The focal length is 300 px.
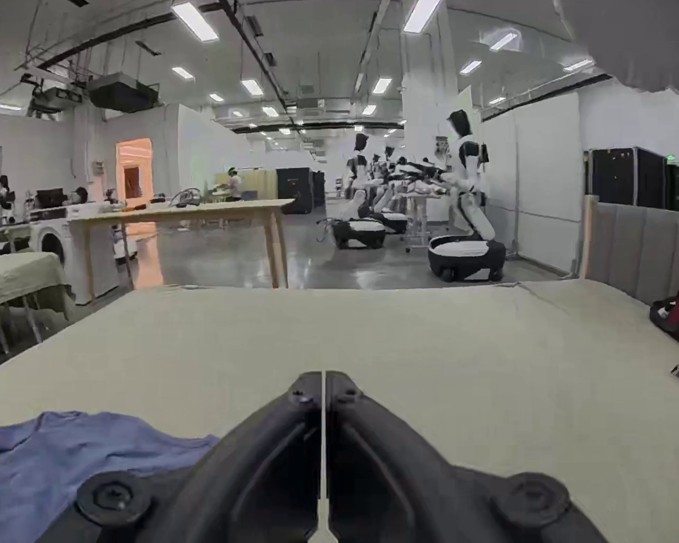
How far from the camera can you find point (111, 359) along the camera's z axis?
0.585 meters

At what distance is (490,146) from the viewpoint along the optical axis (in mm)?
3427

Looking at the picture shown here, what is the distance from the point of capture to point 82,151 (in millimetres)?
4896

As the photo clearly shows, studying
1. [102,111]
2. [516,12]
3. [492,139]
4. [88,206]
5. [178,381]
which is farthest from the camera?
[102,111]

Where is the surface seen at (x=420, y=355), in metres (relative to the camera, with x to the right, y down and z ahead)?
(0.187, 0.195, 0.664)

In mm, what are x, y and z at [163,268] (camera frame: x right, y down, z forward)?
(-2178, -7, 3312)

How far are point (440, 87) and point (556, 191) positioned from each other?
3945 mm

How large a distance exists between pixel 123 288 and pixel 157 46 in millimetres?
7202

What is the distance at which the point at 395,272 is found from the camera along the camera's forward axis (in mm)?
2966

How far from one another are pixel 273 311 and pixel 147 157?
735.6 cm

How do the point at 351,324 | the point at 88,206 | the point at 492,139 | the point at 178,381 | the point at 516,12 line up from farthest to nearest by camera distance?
the point at 516,12 → the point at 492,139 → the point at 88,206 → the point at 351,324 → the point at 178,381

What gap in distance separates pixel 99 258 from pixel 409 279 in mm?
2796

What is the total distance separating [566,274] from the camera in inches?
94.31

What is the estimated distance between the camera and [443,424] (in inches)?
17.36

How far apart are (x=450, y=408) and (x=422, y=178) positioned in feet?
8.402

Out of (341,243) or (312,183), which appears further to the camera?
(312,183)

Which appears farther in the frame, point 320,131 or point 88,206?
point 320,131

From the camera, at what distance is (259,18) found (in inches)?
198.50

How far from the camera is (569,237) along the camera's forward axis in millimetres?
2313

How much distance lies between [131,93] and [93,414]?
7026 millimetres

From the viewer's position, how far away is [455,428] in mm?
427

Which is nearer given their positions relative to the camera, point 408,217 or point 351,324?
point 351,324

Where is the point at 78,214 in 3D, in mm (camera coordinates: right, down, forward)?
(-2045, -402, 1725)
